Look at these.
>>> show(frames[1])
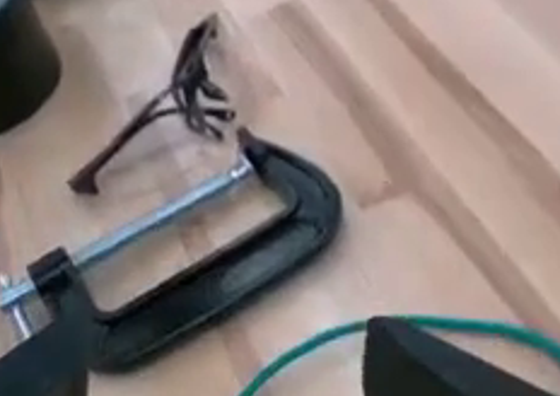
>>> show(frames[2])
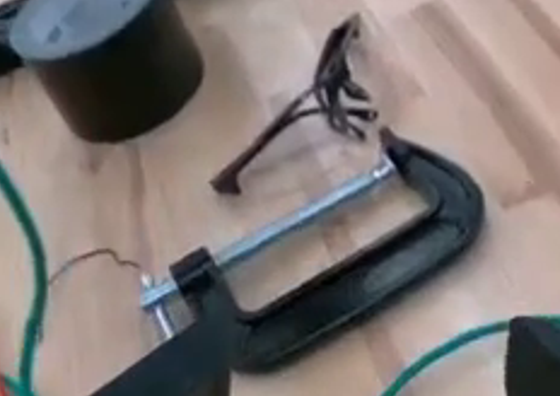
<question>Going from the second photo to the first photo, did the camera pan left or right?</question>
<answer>right</answer>
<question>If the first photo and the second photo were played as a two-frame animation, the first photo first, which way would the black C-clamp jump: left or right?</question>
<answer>right</answer>
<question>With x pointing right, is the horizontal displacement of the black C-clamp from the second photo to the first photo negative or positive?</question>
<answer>negative</answer>
